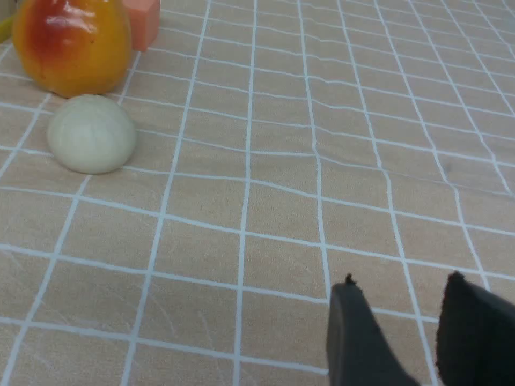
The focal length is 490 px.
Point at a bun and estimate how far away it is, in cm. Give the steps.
Location: (90, 133)
Endpoints: (46, 134), (137, 134)
Apparent span = 137 - 46 = 91 px
Actual span ≈ 5.3 cm
Distance from the camera = focal length × actual span / apparent span = 490 × 5.3 / 91 = 28.5 cm
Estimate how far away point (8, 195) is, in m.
0.275
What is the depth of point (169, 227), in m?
0.277
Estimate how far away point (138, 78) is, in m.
0.385
